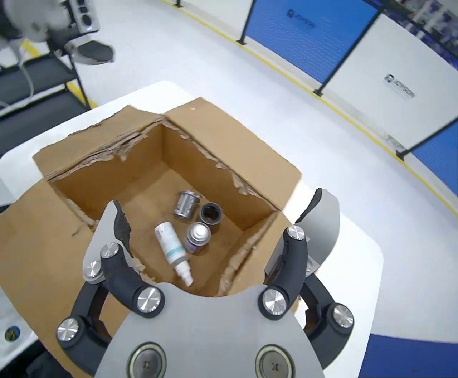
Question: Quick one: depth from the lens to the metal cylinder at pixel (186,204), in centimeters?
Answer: Around 39.5 cm.

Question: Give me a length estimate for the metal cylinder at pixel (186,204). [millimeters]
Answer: I'd say 62 mm.

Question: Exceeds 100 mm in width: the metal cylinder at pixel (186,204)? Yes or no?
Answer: No.

